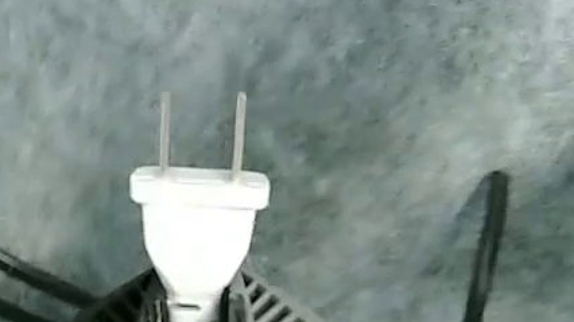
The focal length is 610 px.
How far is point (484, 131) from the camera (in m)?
0.161
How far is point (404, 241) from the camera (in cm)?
17.6
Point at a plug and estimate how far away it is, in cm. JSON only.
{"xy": [200, 220], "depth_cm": 11.7}
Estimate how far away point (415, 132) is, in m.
0.162
